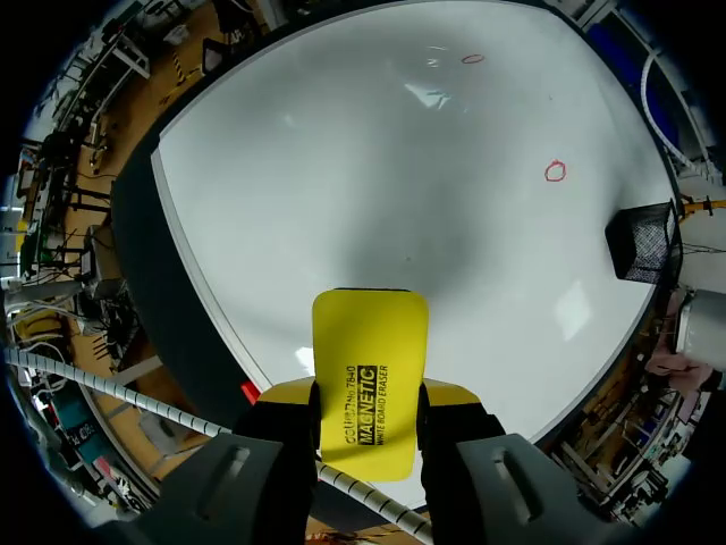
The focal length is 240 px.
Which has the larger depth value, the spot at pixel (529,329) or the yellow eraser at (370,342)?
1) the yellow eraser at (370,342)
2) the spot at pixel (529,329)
2

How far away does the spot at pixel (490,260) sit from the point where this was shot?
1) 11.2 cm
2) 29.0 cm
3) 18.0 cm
3

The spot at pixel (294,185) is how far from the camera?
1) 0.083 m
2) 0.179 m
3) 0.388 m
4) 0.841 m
2

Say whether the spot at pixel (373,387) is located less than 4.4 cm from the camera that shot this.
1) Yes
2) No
2

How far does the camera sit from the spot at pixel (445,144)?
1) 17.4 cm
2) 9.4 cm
1

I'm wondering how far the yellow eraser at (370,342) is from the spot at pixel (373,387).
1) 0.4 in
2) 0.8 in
2

